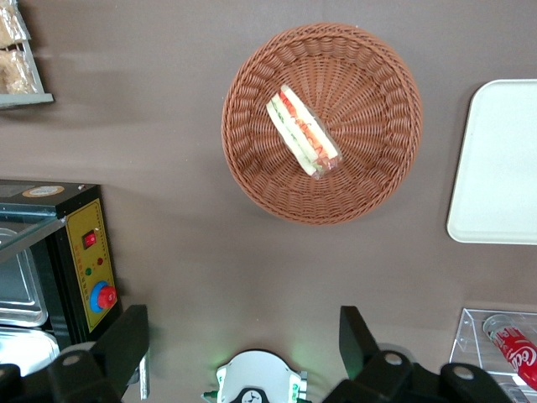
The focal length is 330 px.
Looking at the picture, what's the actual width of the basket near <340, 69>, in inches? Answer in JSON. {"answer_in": 11.4}
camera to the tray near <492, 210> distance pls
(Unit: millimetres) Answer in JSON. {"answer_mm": 547}
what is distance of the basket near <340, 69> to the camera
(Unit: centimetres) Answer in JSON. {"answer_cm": 48.3}
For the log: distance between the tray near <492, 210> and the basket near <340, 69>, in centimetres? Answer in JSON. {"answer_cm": 35.0}
